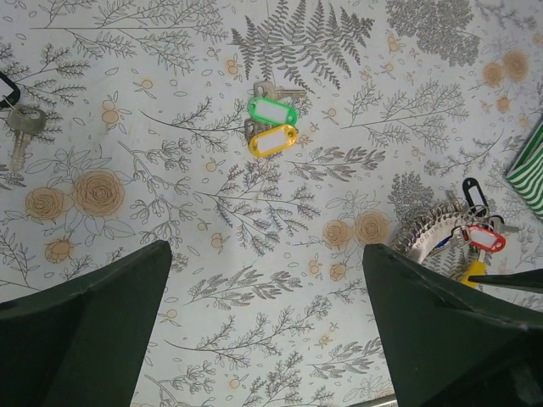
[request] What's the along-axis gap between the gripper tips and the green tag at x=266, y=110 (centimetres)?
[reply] 18.9 centimetres
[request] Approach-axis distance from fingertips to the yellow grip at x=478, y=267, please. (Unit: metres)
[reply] 0.106 metres
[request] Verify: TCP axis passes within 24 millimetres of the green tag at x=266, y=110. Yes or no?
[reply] no
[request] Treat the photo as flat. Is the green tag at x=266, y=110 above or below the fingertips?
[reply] above
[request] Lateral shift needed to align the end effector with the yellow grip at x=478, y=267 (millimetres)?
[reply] right: 240 millimetres
